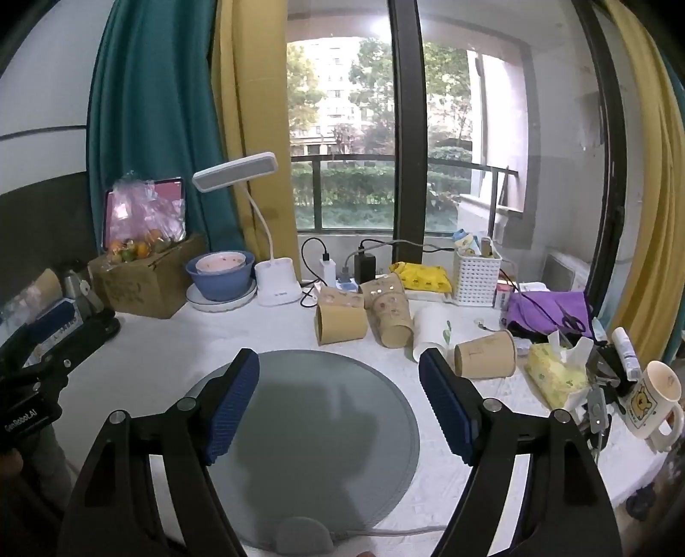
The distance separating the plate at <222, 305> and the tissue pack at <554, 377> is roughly 606 millimeters.
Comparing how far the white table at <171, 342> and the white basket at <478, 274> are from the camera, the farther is the white basket.
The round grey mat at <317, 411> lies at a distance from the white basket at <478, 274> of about 410 millimeters.
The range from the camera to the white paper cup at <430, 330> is 366 millimeters.
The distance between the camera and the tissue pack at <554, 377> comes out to 248 millimeters.
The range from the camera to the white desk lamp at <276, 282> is 582 millimeters.
